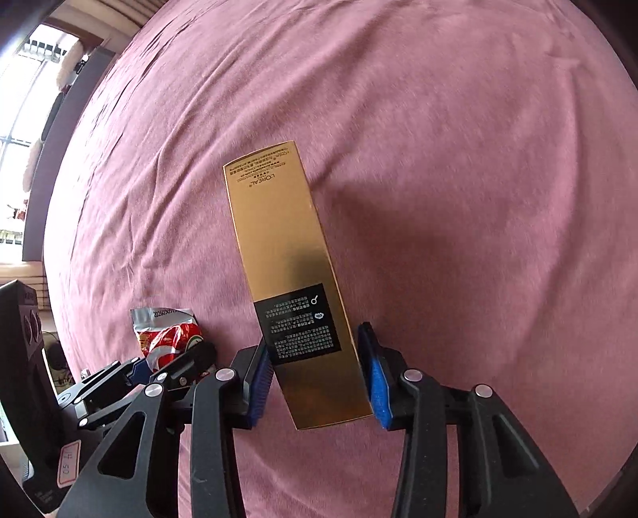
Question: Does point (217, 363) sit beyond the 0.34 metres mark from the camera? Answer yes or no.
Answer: no

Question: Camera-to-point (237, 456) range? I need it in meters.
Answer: About 0.146 metres from the camera.

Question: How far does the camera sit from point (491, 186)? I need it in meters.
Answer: Close to 0.096 metres.

